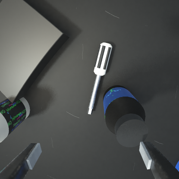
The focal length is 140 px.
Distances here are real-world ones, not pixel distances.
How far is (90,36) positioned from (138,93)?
11.7 centimetres

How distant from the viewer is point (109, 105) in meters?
0.15

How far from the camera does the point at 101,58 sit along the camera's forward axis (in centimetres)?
19.4

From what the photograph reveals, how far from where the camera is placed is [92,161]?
10.13 inches

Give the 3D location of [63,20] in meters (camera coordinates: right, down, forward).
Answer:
(-0.042, -0.107, 0.202)

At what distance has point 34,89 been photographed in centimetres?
23.0

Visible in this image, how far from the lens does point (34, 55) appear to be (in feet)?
0.58

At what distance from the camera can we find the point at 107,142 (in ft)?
0.80

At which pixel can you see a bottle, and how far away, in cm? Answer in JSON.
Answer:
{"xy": [124, 116], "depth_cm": 12.6}

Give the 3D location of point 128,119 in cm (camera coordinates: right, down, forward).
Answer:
(3.3, 2.6, 11.7)

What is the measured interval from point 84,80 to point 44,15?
5.00 inches

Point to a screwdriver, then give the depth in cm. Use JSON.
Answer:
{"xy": [99, 71], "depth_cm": 19.9}

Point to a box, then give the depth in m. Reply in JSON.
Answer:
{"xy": [16, 47], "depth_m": 0.175}

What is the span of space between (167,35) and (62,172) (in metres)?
0.34

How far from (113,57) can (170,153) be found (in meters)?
0.23

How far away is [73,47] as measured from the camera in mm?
210

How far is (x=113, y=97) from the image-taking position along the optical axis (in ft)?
0.54
